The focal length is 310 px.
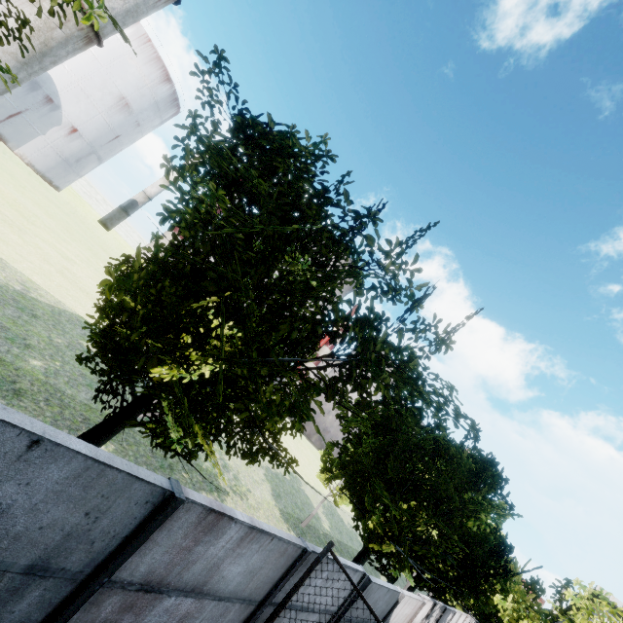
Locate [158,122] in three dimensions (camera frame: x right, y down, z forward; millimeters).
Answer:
(-36914, -45586, 75000)

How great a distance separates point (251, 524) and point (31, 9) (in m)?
48.2

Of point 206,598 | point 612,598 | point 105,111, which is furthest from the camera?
point 105,111

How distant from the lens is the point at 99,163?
72688mm

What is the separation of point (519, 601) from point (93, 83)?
290 feet

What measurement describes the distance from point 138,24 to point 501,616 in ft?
306

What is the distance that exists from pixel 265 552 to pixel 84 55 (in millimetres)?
85978

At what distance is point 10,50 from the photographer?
97.4 ft

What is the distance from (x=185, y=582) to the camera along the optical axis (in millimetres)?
3461

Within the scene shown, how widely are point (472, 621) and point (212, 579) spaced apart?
2765 cm

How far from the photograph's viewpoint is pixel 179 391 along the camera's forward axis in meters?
5.35

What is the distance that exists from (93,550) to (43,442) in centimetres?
125

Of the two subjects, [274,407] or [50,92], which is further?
[50,92]

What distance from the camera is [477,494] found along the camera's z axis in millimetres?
12672

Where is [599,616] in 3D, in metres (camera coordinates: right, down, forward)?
(8.91, 9.45, 9.65)

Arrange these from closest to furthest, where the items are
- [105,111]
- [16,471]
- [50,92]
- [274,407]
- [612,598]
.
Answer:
[16,471], [274,407], [612,598], [50,92], [105,111]

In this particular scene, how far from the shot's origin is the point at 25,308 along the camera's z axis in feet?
42.3

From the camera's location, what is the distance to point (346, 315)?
4676mm

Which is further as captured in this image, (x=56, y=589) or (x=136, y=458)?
(x=136, y=458)

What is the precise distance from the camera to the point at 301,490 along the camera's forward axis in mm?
29859

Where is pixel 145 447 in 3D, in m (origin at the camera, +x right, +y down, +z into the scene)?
(-6.36, 5.20, 11.93)

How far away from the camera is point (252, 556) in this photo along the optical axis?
4.03 metres
